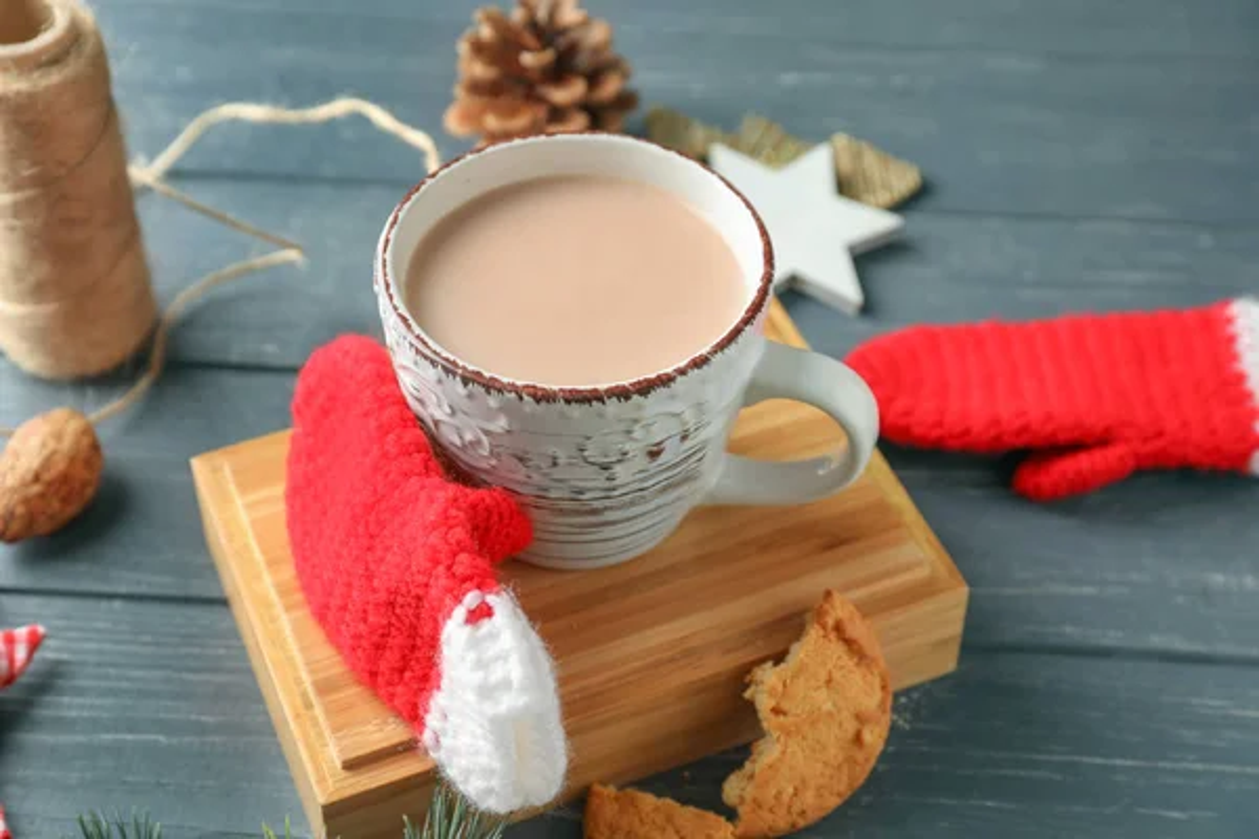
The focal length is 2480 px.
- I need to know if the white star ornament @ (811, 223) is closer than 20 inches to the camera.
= no
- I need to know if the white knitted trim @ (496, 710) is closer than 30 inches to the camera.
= yes
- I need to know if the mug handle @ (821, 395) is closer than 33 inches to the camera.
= yes
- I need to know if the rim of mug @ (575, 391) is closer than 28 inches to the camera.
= yes
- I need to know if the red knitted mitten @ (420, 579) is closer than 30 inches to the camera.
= yes
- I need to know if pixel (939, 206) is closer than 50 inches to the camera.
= yes
